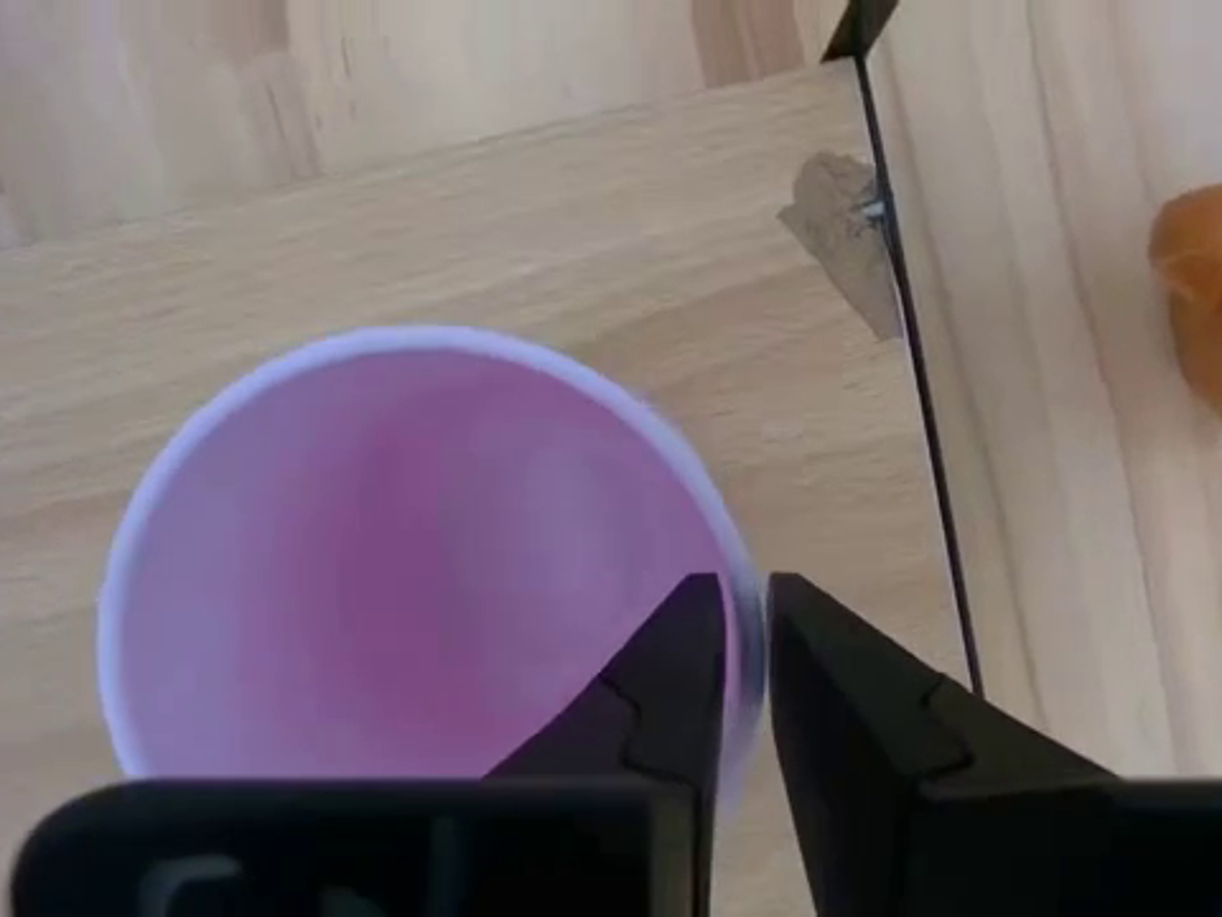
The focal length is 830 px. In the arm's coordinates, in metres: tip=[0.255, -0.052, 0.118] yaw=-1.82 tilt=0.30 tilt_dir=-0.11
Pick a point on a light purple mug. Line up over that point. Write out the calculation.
Light purple mug: at (418, 551)
Going straight down, the gripper lands at: (734, 520)
Gap right in the picture ≈ -0.062 m
Gap up in the picture ≈ -0.001 m
Picture right, in the arm's axes = (cos(yaw), sin(yaw)) = (cos(-1.82), sin(-1.82)) = (-0.247, -0.969)
Picture up, in the arm's axes = (-sin(yaw), cos(yaw)) = (0.969, -0.247)
Move = gap right · picture right + gap up · picture up = -0.062 · (-0.247, -0.969) + (-0.001) · (0.969, -0.247) = (0.014, 0.060) m
Target = tip + move = (0.255, -0.052) + (0.014, 0.060) = (0.269, 0.008) m
Length of the move = √(0.014² + 0.060²) = 0.062 m
Lined up before the move (within 0.02 m)? 0.062 ≥ 0.02, so no
